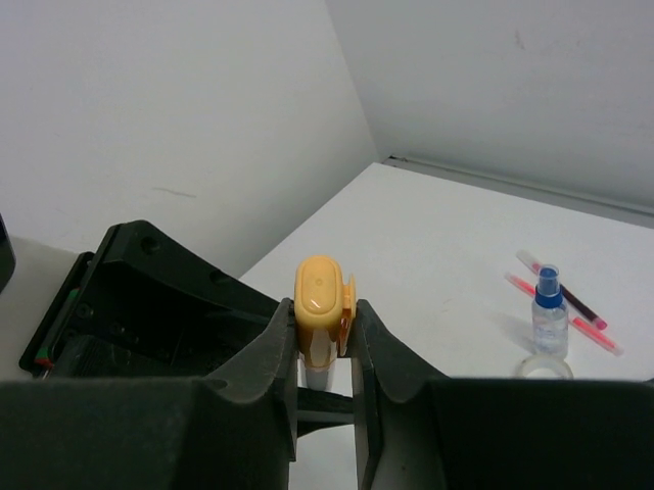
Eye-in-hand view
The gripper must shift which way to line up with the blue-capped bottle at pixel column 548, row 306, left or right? right
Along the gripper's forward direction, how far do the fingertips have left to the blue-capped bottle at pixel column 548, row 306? 11.9 cm
